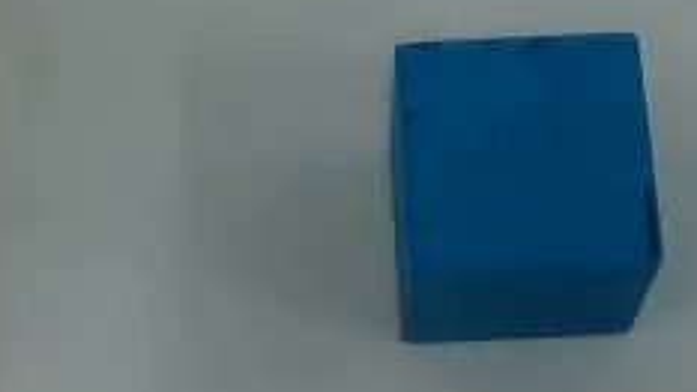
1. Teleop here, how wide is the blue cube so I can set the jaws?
About 0.051 m.
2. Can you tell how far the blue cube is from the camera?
About 0.350 m.
